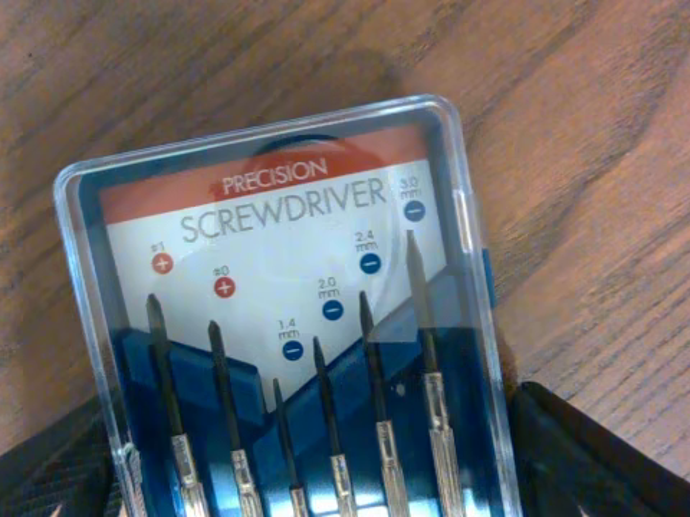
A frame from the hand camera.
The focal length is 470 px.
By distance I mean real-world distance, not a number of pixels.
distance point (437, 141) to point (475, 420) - 0.06 metres
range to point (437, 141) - 0.09 metres
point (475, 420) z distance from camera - 0.10 metres
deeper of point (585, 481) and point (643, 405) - point (643, 405)
